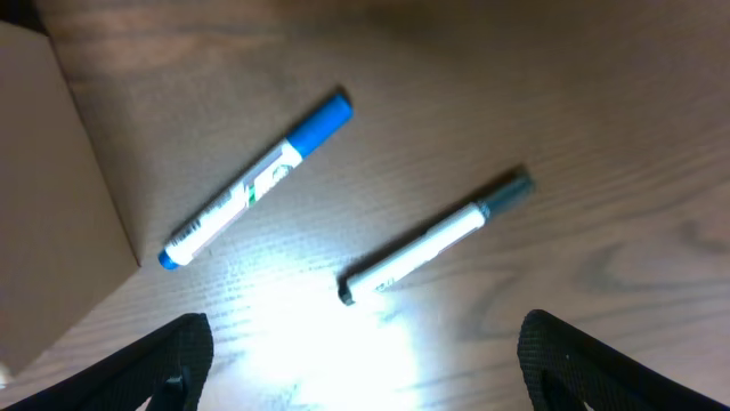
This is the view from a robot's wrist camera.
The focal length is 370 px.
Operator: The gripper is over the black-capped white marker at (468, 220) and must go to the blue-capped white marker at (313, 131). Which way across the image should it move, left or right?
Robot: left
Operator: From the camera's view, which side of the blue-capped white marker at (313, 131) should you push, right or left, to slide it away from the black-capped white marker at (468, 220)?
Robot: right
